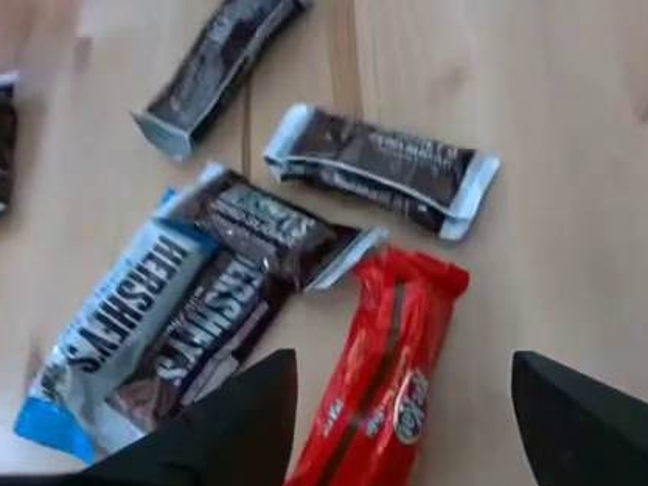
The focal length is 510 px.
Prompt: Ignoring left-right and up-down, how far ahead of the fingers along the tool axis is the red candy bar at (x=347, y=483)?
Response: 0.6 cm.

Prompt: What's the vertical misalignment between the gripper heading and the red candy bar at (x=347, y=483), seen in the wrist cam?
Response: 3.6 cm down.

Prompt: how far left-right is the red candy bar at (x=347, y=483) relative to the hand
Response: 1.3 cm left.

